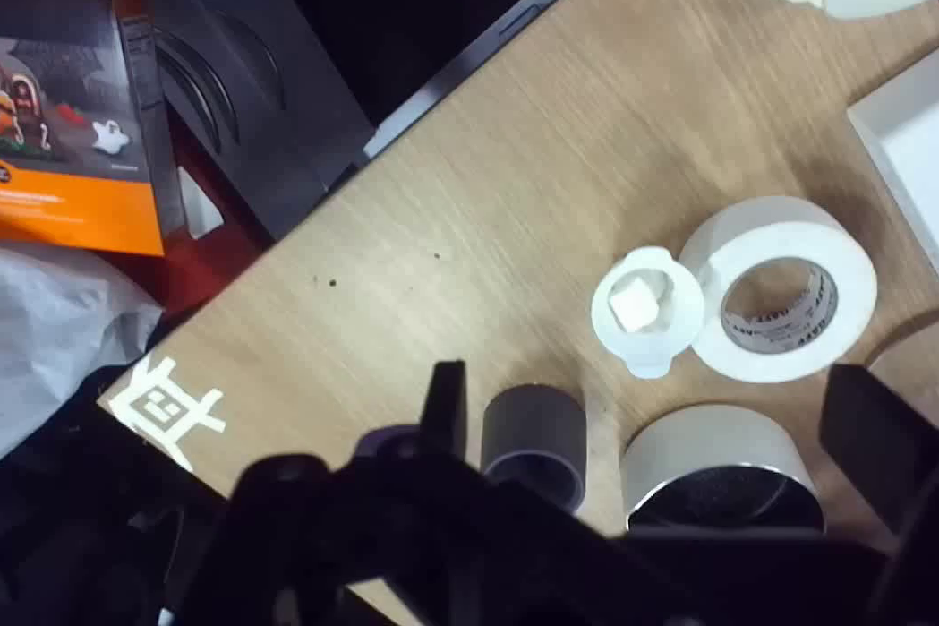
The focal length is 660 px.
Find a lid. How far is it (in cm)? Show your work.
Pixel: (648, 293)
Endpoints: (610, 351), (687, 270)
Apparent span = √((687 − 610)² + (351 − 270)²) = 112 px
Physical span ≈ 8.0 cm
Depth = focal length × physical span / apparent span = 660 × 8.0 / 112 = 47.1 cm
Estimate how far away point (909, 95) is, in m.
0.414
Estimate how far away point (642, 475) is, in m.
0.562
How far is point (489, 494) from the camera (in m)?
0.095
